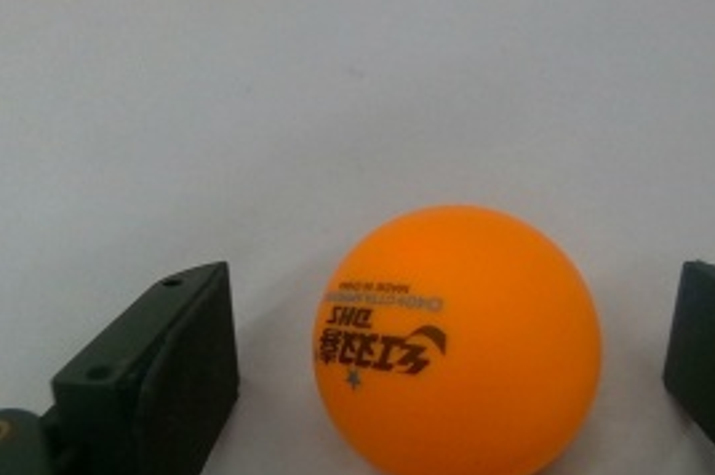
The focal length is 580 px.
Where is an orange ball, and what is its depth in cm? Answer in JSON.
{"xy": [457, 329], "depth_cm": 6.5}
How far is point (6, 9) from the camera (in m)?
0.148
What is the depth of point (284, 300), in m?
0.109
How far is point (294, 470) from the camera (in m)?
0.096
